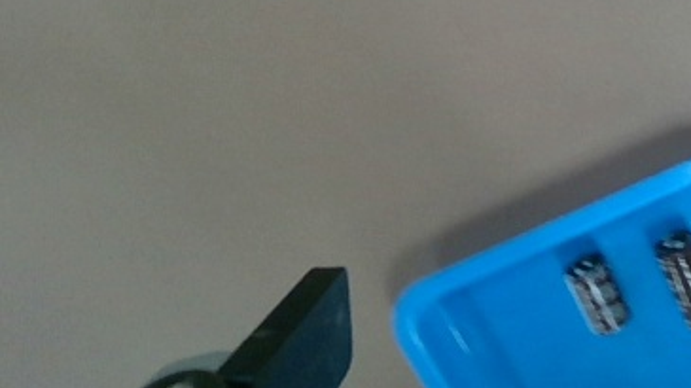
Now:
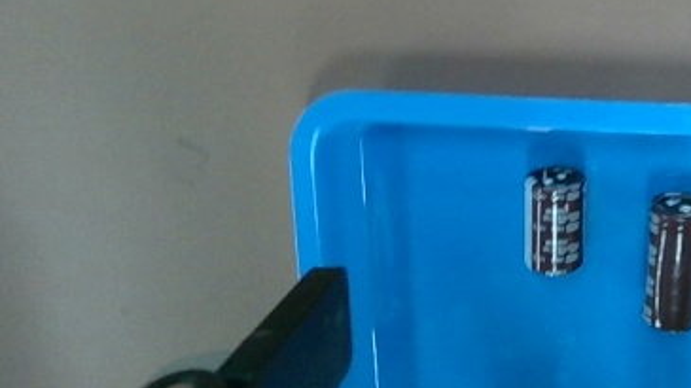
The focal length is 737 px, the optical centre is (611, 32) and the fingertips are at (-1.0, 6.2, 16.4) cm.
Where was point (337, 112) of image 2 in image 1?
[416, 299]
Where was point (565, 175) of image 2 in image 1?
[589, 262]
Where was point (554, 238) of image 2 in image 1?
[604, 307]
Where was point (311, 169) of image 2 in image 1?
[418, 345]
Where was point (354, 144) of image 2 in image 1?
[438, 314]
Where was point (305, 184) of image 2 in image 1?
[420, 358]
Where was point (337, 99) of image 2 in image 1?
[412, 291]
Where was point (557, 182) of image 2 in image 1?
[587, 270]
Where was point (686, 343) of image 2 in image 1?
out of view
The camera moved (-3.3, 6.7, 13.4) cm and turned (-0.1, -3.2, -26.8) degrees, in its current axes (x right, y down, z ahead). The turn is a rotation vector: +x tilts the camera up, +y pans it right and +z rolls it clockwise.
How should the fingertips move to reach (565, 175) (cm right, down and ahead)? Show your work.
Same point in image 1: (589, 262)
Lens distortion: small
With the camera's turn undone = (589, 262) rotated by (0.1, 3.2, 26.8) degrees = (528, 235)
Disparity in y = 235 - 175 = 60 px
Pixels from centre = 235 - 32 = 203 px
Depth = (focal length * move down - pixels from centre * move ahead) / disparity = (737 * 6.7 - 203 * 13.4) / 60 = (4937.9 - 2720.2) / 60 = 2217.7 / 60 = 37.0 cm
Right of the camera = (x - centre x) * depth / focal length = (565 - 611) * 37.0 / 737 = -2.3 cm
Down from the camera = (y - centre y) * depth / focal length = (175 - 32) * 37.0 / 737 = 7.2 cm
Offset = (right, down, depth) - fingertips = (-2.3, 7.2, 37.0) - (-1.0, 6.2, 16.4) = (-1.3, 1.0, 20.6) cm
Between the fingers? no
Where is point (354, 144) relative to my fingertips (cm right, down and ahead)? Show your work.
Same point in image 1: (438, 314)
Lens distortion: small
With the camera's turn undone = (438, 314) rotated by (0.1, 3.2, 26.8) degrees = (374, 211)
Disparity in y = 211 - 144 = 67 px
Pixels from centre = 211 - 32 = 179 px
Depth = (focal length * move down - pixels from centre * move ahead) / disparity = (737 * 6.7 - 179 * 13.4) / 67 = (4937.9 - 2398.6) / 67 = 2539.3 / 67 = 37.9 cm
Right of the camera = (x - centre x) * depth / focal length = (354 - 611) * 37.9 / 737 = -13.2 cm
Down from the camera = (y - centre y) * depth / focal length = (144 - 32) * 37.9 / 737 = 5.8 cm
Offset = (right, down, depth) - fingertips = (-13.2, 5.8, 37.9) - (-1.0, 6.2, 16.4) = (-12.2, -0.4, 21.5) cm
Between the fingers? no
